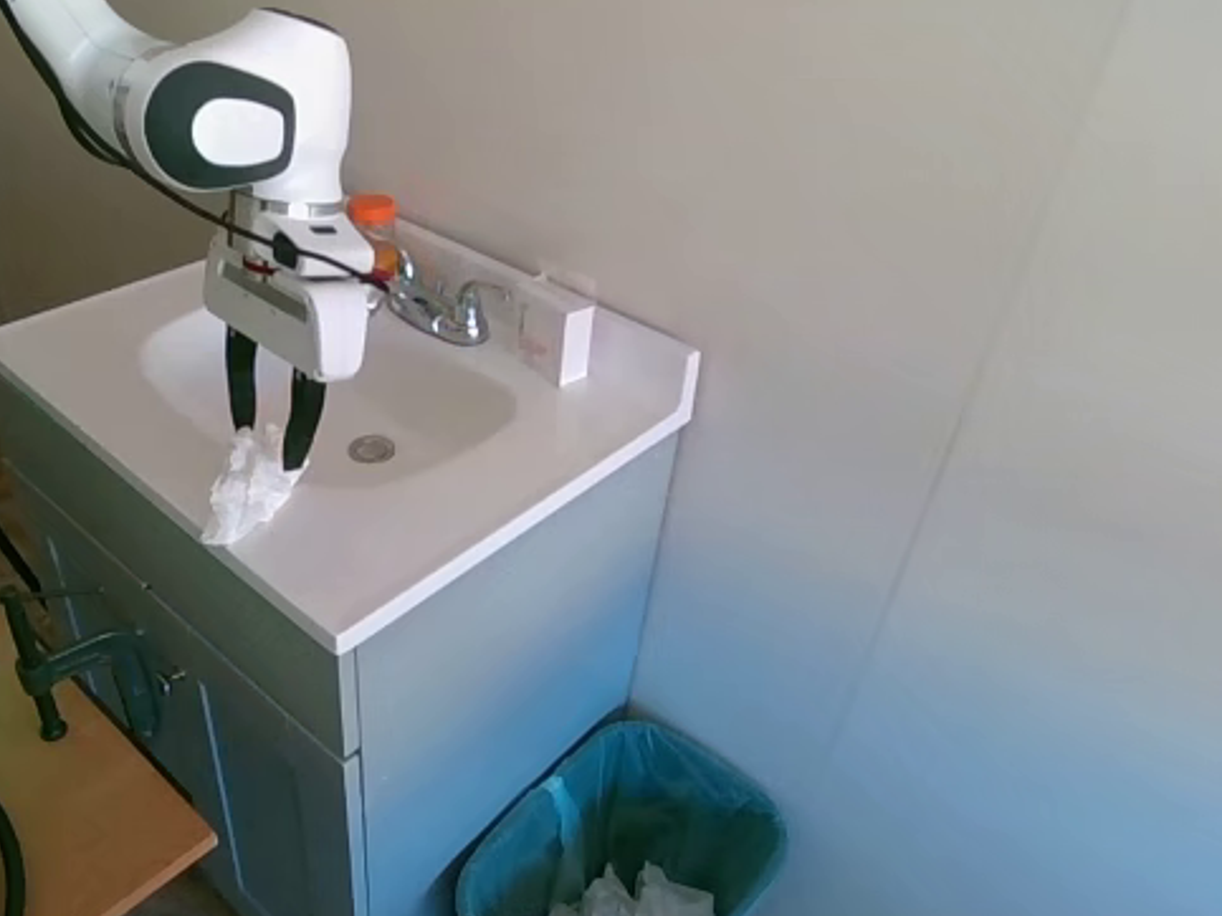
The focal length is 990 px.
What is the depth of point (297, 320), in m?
0.774
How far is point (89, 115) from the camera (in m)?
0.717
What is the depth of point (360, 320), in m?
0.763
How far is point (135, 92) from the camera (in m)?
0.671
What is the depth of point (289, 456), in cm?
82.9
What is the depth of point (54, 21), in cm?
69.1
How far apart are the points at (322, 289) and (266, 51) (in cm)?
16.9
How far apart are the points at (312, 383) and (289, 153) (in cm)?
18.1
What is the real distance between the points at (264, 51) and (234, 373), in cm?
28.4
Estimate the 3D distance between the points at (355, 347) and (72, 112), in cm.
26.9
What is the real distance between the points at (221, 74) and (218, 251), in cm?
20.8
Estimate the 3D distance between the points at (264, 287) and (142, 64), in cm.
19.3
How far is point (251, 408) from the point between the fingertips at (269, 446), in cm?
4.6
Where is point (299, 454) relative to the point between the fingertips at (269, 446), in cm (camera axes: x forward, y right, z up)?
-3.7, 3.3, -0.7
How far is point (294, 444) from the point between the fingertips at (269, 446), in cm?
5.6
